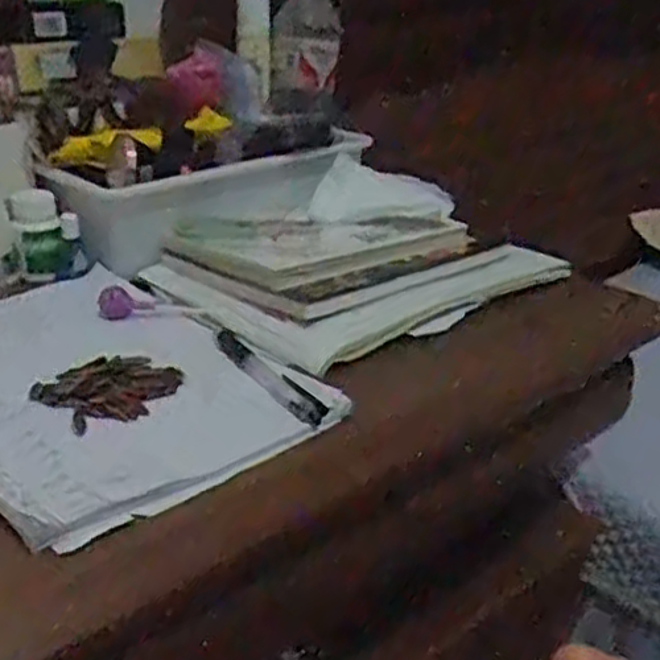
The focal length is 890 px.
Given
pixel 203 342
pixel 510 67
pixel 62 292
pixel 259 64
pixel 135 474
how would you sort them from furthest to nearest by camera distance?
pixel 259 64
pixel 510 67
pixel 62 292
pixel 203 342
pixel 135 474

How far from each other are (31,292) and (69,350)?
0.390ft

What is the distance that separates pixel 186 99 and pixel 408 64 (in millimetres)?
215

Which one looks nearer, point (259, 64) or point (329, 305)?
point (329, 305)

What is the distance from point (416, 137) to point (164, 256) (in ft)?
1.245

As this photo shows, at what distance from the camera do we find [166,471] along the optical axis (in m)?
0.467

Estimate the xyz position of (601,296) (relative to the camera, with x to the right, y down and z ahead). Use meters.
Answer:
(0.224, -0.027, 0.747)

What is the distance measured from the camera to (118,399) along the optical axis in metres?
0.532

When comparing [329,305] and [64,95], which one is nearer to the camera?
[329,305]

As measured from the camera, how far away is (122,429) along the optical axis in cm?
50.7

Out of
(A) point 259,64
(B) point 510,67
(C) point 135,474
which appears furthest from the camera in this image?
(A) point 259,64

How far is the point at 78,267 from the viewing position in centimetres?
71.0

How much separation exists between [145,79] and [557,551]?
57.3cm

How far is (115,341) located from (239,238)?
13.5 cm

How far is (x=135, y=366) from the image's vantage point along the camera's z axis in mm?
566

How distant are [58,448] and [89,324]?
16.7cm

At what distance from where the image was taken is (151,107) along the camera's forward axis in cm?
79.2

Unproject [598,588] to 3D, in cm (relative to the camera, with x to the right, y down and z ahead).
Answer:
(25.4, 24.4, 83.4)

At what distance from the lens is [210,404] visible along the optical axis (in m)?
0.538

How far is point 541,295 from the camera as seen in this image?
73.2 centimetres

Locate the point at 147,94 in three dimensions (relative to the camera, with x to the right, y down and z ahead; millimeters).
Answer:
(-162, -207, 797)

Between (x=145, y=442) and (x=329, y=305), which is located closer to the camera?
(x=145, y=442)

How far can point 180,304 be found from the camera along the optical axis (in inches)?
26.11
